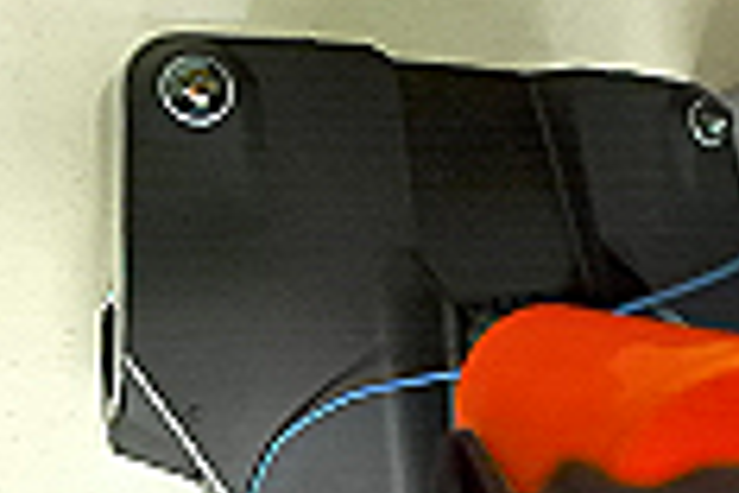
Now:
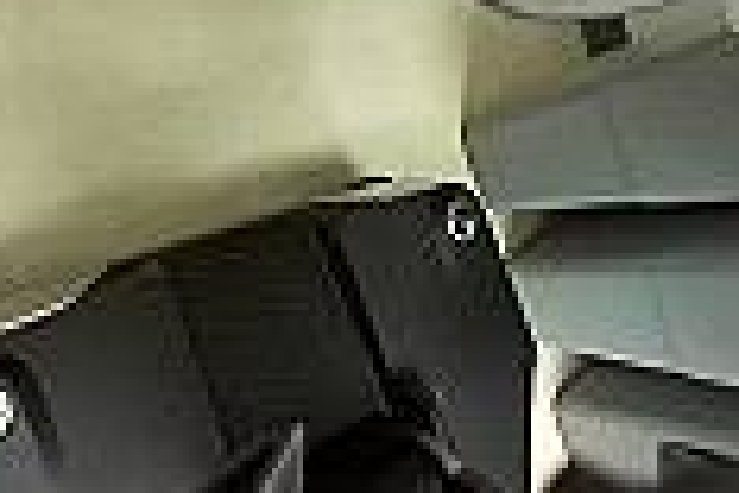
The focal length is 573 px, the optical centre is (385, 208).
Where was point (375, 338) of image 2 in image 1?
[590, 200]
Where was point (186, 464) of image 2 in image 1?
[374, 229]
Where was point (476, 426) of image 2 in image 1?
hidden
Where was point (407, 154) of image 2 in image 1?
hidden
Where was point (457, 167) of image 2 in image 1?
hidden
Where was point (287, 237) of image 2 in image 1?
[508, 83]
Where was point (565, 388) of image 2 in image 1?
out of view
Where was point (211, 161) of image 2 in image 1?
[426, 54]
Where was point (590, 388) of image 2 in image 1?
out of view
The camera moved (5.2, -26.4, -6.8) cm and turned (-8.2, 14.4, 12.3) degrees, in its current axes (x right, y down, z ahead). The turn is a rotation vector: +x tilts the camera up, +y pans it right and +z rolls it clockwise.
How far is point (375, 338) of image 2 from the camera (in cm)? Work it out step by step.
Match in image 1: (590, 200)
Lens distortion: small
With the camera's turn undone = (590, 200) rotated by (8.2, -14.4, -12.3) degrees = (426, 93)
Shift in y = 93 - 338 = -245 px
Pixels from centre = 93 - 208 = -115 px
Depth = (focal length * move down - pixels from centre * move ahead) / shift = (573 * (-26.4) - (-115) * (-6.8)) / (-245) = (-15127.2 - 782) / (-245) = -15909.2 / (-245) = 64.9 cm
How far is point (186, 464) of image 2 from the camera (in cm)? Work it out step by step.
Match in image 1: (374, 229)
Lens distortion: small
With the camera's turn undone = (374, 229) rotated by (8.2, -14.4, -12.3) degrees = (223, 164)
Shift in y = 164 - 464 = -300 px
Pixels from centre = 164 - 208 = -44 px
Depth = (focal length * move down - pixels from centre * move ahead) / shift = (573 * (-26.4) - (-44) * (-6.8)) / (-300) = (-15127.2 - 299.2) / (-300) = -15426.4 / (-300) = 51.4 cm
